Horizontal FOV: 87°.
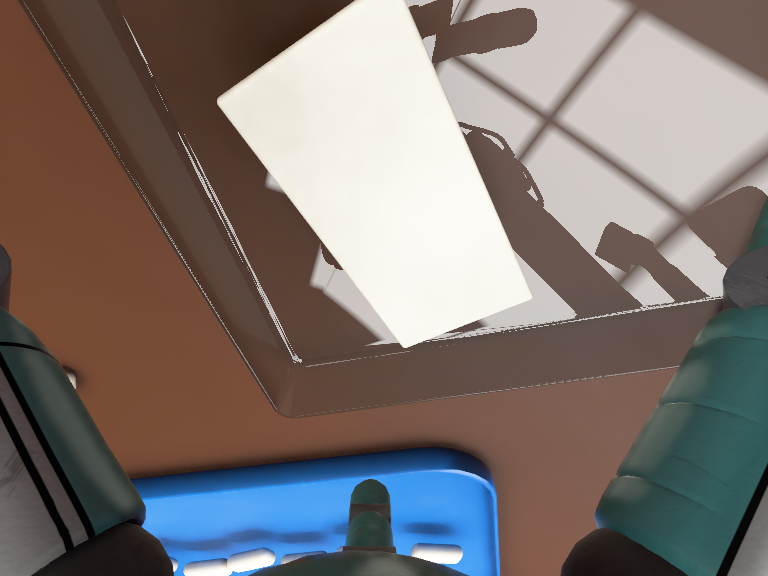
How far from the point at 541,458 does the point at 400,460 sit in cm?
13.3

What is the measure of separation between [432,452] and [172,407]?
0.217 m

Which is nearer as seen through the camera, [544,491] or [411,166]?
[411,166]

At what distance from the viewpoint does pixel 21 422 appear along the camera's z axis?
48 mm

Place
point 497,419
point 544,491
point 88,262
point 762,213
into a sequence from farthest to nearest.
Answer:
point 544,491 > point 497,419 > point 88,262 > point 762,213

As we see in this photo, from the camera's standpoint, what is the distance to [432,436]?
0.347 meters

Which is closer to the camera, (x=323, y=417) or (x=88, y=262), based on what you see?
(x=88, y=262)

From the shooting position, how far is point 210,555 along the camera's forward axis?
0.486 m

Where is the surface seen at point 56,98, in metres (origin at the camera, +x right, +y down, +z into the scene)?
(-0.148, -0.085, 0.181)

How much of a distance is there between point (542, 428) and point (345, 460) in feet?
0.565

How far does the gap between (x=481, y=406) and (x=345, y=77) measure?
0.873ft

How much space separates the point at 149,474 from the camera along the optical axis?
0.384 meters

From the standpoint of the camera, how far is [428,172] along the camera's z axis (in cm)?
15.3

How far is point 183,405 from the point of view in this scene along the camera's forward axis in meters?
0.319

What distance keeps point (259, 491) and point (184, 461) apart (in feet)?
0.248

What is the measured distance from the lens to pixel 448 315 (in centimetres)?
19.7

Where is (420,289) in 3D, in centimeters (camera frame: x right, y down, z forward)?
(1.7, 0.1, 18.7)

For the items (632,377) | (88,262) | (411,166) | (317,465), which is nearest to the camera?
(411,166)

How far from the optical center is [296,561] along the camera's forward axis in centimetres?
3.3

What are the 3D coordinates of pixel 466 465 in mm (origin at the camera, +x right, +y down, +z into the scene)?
(71, 152, 345)

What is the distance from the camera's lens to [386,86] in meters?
0.134

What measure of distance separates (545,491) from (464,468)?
12.8 centimetres

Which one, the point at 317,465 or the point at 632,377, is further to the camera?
the point at 317,465
